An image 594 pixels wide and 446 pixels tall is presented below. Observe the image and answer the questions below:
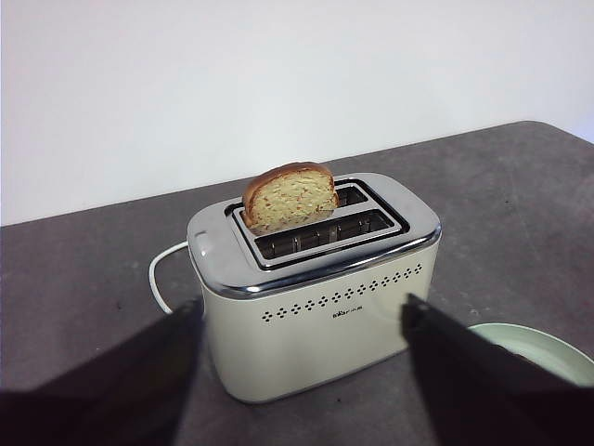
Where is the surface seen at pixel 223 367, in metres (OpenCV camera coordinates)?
(-0.083, 0.149, 0.436)

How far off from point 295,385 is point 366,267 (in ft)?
0.528

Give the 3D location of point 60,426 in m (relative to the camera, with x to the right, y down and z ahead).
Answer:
(-0.038, 0.032, 0.065)

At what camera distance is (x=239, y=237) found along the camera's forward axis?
413 mm

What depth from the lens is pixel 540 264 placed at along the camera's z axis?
0.646m

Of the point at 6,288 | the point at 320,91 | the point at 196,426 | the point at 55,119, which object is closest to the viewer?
the point at 196,426

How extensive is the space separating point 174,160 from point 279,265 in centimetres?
50.8

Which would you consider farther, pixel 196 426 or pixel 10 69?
pixel 10 69

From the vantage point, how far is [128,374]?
0.085m

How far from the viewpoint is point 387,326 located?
0.453m

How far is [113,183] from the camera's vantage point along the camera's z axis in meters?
0.783

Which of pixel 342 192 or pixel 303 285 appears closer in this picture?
pixel 303 285

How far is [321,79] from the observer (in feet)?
2.745

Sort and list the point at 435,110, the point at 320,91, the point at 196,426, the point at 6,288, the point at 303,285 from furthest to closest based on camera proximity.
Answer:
the point at 435,110, the point at 320,91, the point at 6,288, the point at 196,426, the point at 303,285

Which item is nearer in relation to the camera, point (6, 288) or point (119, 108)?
point (6, 288)

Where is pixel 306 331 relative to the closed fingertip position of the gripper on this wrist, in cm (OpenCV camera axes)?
(0.3, 7.6, 27.0)

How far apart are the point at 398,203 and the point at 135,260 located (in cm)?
43.1

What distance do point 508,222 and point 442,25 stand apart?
43.9 centimetres

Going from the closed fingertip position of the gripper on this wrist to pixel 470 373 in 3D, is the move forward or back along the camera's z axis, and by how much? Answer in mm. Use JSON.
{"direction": "back", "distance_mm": 43}

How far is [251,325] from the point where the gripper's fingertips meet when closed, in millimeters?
256

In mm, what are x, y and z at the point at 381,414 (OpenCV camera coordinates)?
(84, 205, 454)

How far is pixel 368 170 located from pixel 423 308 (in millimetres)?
797

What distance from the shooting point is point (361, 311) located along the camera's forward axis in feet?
1.371

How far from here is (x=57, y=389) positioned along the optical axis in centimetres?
7.8

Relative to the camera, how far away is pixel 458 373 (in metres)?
0.095

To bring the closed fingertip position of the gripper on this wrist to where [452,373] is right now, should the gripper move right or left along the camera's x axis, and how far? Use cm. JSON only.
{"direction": "right", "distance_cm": 3.4}

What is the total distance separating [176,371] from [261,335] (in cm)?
28.8
